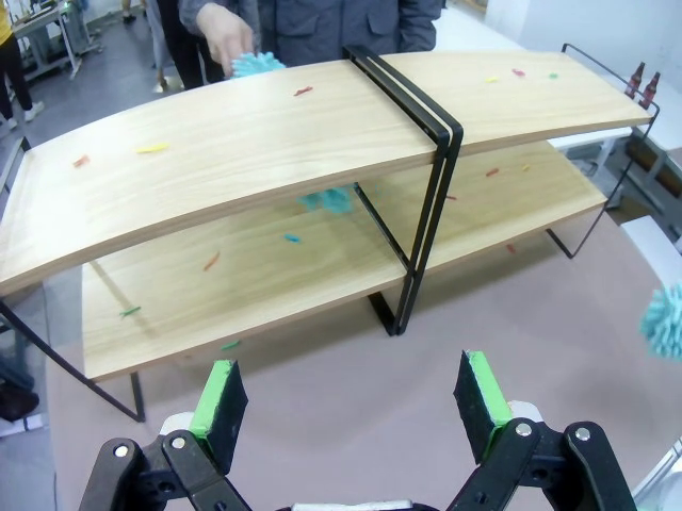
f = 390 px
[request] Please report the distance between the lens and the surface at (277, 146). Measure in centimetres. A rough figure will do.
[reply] About 31 centimetres
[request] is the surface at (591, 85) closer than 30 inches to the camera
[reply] Yep
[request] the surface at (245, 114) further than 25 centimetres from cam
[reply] Yep
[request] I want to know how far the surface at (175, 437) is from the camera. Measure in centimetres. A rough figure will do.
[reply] About 9 centimetres
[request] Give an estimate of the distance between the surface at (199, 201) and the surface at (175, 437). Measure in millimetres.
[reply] About 208 millimetres
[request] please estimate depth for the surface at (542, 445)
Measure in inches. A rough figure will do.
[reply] About 3 inches
